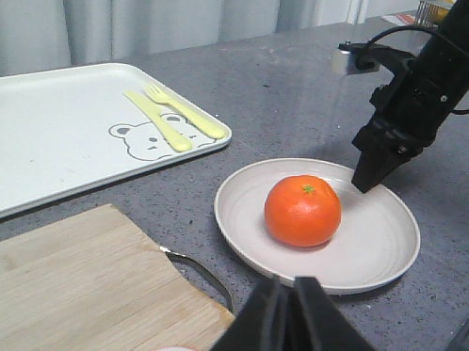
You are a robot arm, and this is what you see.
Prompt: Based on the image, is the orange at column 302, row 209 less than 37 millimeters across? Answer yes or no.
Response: no

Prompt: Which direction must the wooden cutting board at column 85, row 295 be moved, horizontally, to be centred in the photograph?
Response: right

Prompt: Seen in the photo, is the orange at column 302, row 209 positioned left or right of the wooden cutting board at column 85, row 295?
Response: right

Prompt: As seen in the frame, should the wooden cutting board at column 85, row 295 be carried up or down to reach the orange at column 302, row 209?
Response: up

